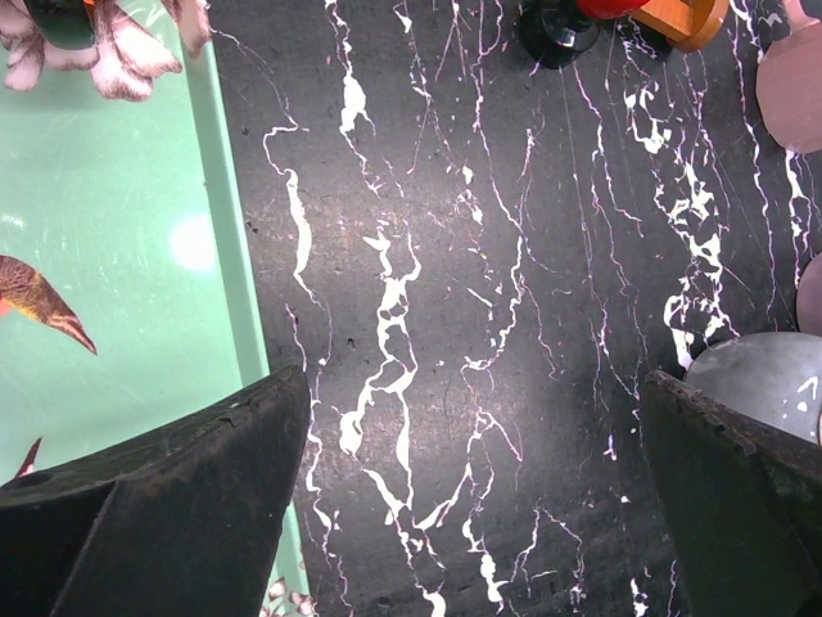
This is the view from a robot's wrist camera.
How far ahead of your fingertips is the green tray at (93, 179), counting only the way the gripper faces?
4.1 inches in the pointing direction.
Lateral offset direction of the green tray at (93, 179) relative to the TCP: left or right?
Left.
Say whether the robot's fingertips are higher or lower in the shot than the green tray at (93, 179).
The robot's fingertips are lower in the shot.
